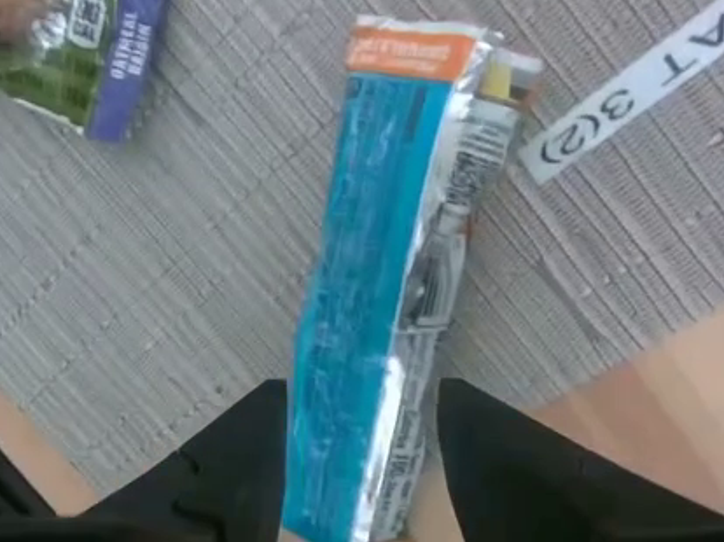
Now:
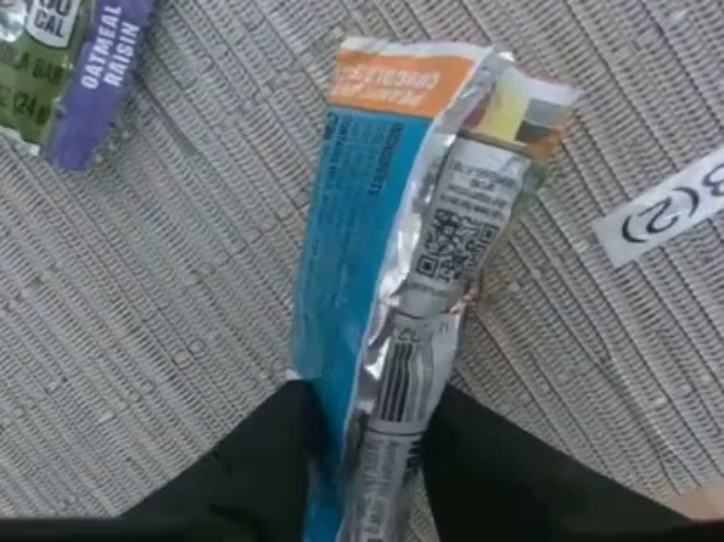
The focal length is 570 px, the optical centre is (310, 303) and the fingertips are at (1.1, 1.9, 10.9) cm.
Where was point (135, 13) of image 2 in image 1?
[148, 16]
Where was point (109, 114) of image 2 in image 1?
[134, 98]
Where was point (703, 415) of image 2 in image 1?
[622, 299]
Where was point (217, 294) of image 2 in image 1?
[230, 235]
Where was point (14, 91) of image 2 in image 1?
[62, 86]
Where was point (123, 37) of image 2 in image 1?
[139, 36]
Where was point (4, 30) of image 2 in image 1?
[51, 39]
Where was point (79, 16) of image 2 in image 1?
[105, 23]
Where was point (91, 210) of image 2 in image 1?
[126, 177]
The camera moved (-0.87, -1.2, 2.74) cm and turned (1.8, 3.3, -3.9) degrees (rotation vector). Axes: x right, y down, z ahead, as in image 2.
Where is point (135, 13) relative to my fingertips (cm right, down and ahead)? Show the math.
Match in image 1: (148, 16)
Lens distortion: small, but the parallax is too slight for a reliable depth
Estimated depth ≈ 9.2 cm
Right of the camera = (x - centre x) * depth / focal length = (135 - 310) * 9.2 / 570 = -2.8 cm
Down from the camera = (y - centre y) * depth / focal length = (13 - 303) * 9.2 / 570 = -4.7 cm
Offset = (right, down, depth) - fingertips = (-2.8, -4.7, 9.2) - (1.1, 1.9, 10.9) = (-3.9, -6.6, -1.7) cm
Is that point where the fingertips would close? no
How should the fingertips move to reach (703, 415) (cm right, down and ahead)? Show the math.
Match in image 1: (622, 299)
Lens distortion: small
Without the rotation = (622, 299) rotated by (-1.8, -3.3, 3.9) degrees = (580, 336)
Disparity in x = 580 - 703 = -123 px
Pixels from centre = 580 - 310 = 270 px
Depth = (focal length * move right - pixels from centre * move ahead) / disparity = (570 * (-0.87) - 270 * 2.74) / (-123) = (-495.9 - 739.8) / (-123) = -1235.7 / (-123) = 10.0 cm
Right of the camera = (x - centre x) * depth / focal length = (703 - 310) * 10.0 / 570 = 6.9 cm
Down from the camera = (y - centre y) * depth / focal length = (415 - 303) * 10.0 / 570 = 2.0 cm
Offset = (right, down, depth) - fingertips = (6.9, 2.0, 10.0) - (1.1, 1.9, 10.9) = (5.8, 0.1, -0.9) cm
Is that point where the fingertips would close? no
